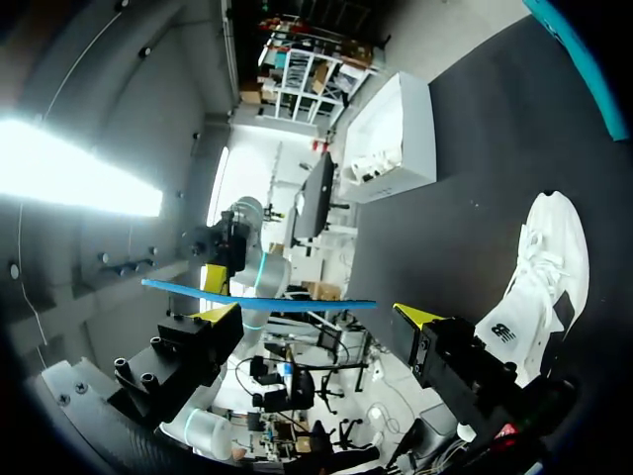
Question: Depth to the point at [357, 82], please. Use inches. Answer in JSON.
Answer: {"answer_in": 110.1}

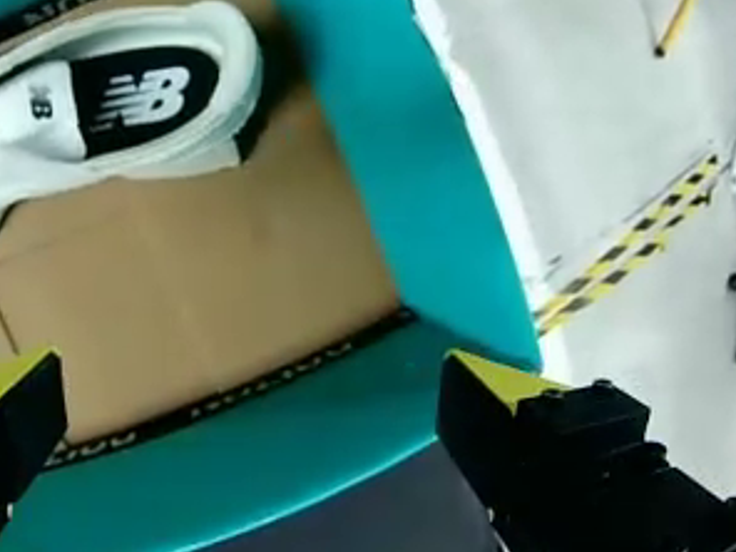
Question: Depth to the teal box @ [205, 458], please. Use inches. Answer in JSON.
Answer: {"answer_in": 10.3}

